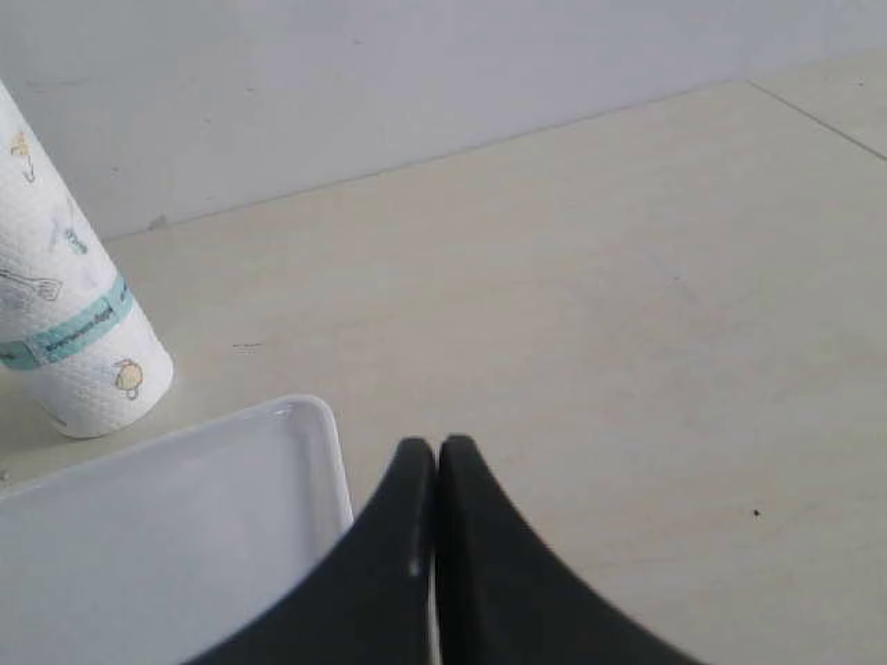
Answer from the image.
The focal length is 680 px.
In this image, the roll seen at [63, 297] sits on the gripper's left.
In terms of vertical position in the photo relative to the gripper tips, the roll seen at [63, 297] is further up.
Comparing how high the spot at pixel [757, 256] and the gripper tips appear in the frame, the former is higher.
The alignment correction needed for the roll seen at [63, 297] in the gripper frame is 206 mm left and 59 mm down.
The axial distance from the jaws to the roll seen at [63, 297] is 260 mm.
